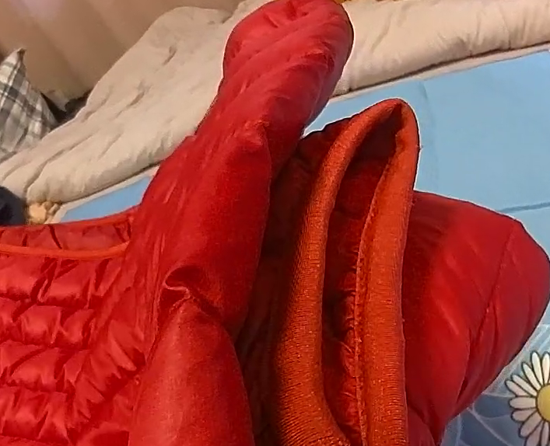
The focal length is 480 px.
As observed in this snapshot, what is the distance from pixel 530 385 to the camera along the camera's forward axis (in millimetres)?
249

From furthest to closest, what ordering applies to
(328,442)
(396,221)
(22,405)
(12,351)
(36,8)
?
(36,8), (12,351), (22,405), (396,221), (328,442)

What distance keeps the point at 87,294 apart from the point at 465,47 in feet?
1.975

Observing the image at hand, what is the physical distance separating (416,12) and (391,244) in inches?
27.90

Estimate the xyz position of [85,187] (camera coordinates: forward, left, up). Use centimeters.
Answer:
(91.6, 37.8, 8.0)

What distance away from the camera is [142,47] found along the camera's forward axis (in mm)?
1357

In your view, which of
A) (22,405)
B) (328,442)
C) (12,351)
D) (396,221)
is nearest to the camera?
(328,442)

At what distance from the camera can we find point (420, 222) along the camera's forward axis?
0.118 meters

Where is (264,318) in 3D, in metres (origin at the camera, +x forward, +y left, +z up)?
(0.087, 0.002, -0.018)

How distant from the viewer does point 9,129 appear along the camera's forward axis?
48.85 inches

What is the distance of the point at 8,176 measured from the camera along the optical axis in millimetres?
994

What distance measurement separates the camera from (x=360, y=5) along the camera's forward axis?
848 millimetres

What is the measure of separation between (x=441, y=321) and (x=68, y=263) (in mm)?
231

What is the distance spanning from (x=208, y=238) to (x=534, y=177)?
396 millimetres

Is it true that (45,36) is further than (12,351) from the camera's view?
Yes

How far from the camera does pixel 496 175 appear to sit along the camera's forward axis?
415 mm

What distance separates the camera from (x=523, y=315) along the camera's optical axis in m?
0.114

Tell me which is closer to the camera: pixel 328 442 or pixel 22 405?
pixel 328 442

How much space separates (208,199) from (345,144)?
3.4 cm

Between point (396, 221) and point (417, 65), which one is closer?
point (396, 221)

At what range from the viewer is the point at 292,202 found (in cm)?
10.0

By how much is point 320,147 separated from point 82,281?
0.195 meters

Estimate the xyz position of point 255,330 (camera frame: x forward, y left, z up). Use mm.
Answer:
(86, 3, -20)
